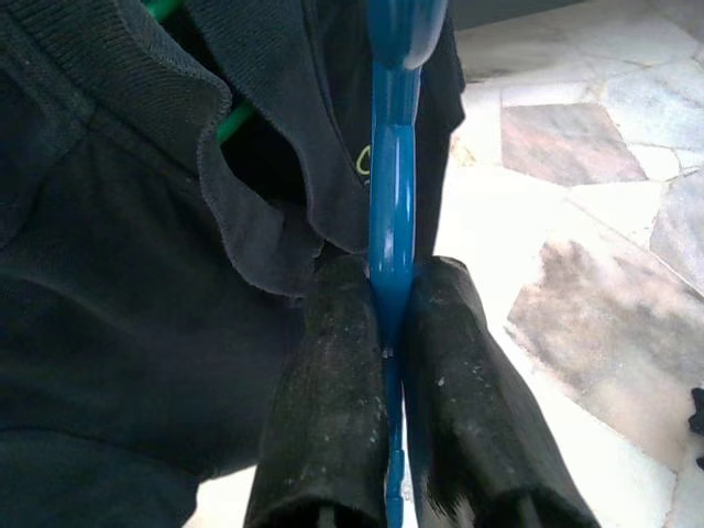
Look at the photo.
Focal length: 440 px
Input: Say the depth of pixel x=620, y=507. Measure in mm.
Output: Its depth is about 624 mm.
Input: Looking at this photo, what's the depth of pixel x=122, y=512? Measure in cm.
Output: Looks like 20.1 cm.
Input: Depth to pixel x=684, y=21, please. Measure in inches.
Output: It's roughly 42.8 in from the lens.
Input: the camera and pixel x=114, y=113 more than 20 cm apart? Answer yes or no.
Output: No.
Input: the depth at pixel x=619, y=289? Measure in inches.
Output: Looks like 30.9 in.
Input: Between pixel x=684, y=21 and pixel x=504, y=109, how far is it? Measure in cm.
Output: Roughly 52.4 cm.
